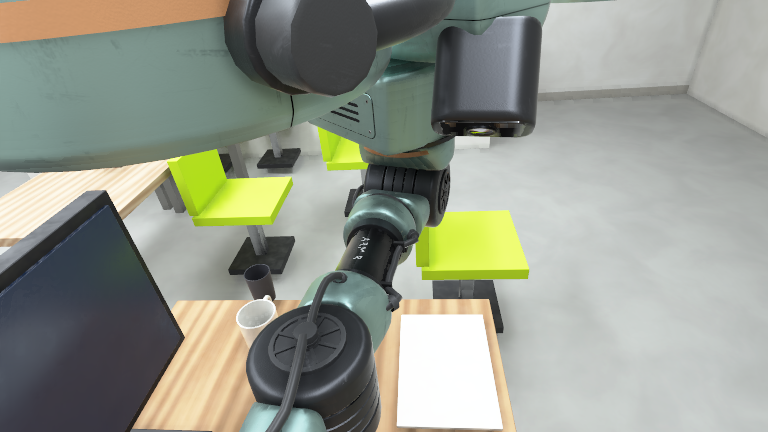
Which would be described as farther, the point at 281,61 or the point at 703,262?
the point at 703,262

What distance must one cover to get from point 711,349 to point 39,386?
219.6 centimetres

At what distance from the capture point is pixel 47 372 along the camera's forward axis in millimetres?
511

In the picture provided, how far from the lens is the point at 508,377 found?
1649 millimetres

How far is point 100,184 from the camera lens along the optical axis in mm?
1778

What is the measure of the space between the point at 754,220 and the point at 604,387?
66.13 inches

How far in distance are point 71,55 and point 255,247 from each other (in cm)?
224.1

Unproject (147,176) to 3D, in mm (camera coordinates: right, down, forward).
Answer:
(-1073, -179, 1810)

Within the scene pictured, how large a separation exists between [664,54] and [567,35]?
1007 millimetres

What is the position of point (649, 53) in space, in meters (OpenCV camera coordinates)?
(2.666, -1.632, 4.006)

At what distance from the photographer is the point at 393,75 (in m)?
0.37

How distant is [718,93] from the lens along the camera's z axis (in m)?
3.74

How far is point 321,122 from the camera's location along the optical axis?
47.2cm

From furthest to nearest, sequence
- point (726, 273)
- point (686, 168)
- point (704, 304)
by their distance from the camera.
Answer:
1. point (686, 168)
2. point (726, 273)
3. point (704, 304)

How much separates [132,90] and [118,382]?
2.202 ft

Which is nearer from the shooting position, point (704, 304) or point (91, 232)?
point (91, 232)

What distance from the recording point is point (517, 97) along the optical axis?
0.29m

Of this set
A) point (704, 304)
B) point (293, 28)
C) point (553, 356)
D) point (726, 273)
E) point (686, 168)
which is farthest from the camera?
point (686, 168)

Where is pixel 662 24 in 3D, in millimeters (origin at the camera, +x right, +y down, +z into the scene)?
(2691, -1850, 3855)

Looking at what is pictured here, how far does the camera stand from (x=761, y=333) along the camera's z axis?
1.73m

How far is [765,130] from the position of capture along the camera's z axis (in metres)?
3.24

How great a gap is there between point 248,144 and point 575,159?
2.78 meters
